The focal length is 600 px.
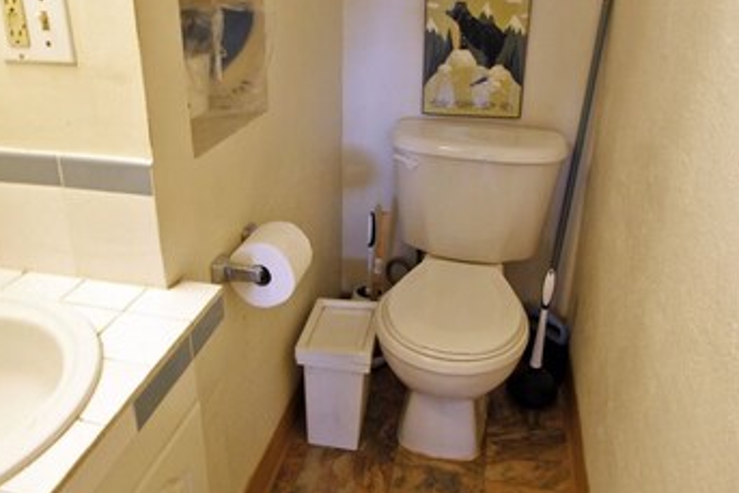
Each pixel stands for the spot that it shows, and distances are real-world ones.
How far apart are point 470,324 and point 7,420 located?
104cm

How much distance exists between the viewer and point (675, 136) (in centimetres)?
102

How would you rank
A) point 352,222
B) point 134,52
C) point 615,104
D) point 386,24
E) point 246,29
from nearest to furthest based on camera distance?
point 134,52, point 246,29, point 615,104, point 386,24, point 352,222

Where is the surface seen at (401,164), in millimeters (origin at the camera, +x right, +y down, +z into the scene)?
(97, -249, 1787)

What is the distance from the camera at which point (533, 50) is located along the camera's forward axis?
1794 mm

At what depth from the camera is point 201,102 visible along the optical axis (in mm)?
1168

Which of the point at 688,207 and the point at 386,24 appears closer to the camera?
the point at 688,207

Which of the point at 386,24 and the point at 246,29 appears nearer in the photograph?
the point at 246,29

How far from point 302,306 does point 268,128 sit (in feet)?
1.95

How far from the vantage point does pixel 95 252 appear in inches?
37.7

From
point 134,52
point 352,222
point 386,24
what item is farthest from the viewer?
point 352,222

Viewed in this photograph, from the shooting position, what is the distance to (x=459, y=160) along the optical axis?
170 centimetres

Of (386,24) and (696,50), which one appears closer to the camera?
(696,50)

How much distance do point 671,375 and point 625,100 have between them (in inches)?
29.2

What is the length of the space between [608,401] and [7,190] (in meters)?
1.25

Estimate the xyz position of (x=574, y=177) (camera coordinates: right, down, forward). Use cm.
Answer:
(64, -22, 188)

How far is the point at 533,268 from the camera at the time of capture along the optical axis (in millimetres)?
2097

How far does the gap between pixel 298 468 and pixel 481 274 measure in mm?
736

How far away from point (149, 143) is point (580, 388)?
53.8 inches

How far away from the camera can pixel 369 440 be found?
5.82ft

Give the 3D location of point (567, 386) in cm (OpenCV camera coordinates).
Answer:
(62, 43, 192)

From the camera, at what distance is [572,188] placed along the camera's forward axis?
188 cm

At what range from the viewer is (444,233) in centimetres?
181
